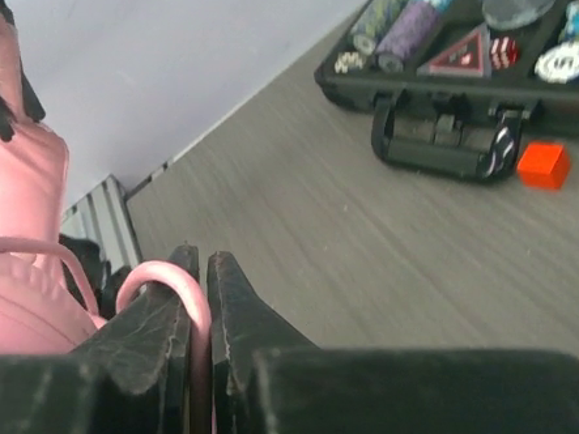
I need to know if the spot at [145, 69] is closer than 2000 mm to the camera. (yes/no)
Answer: yes
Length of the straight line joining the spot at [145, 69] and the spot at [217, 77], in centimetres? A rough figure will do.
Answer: 11 cm
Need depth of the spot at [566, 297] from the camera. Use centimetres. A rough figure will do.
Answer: 41 cm
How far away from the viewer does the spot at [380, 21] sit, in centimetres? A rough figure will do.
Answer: 59 cm
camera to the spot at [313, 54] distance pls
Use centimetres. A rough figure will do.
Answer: 74 cm
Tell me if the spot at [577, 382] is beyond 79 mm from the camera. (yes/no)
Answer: no
